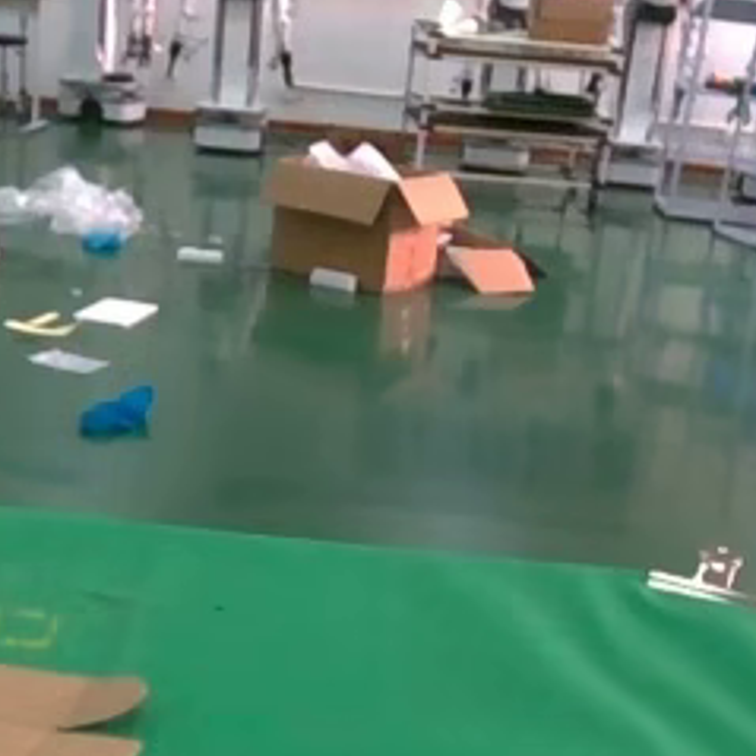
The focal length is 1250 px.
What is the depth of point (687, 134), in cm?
619.2
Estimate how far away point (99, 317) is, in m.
3.88
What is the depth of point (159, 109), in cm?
665.9
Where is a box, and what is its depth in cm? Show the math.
Position in the image: (368, 229)
Endpoints: (277, 219), (440, 236)
Size in the image = sqrt((440 - 277)^2 + (236 - 219)^2) = 164 px
Physical size ≈ 59.0 cm
Distance from the camera = focal length * physical size / size in the image = 1250 * 59.0 / 164 = 449.7 cm
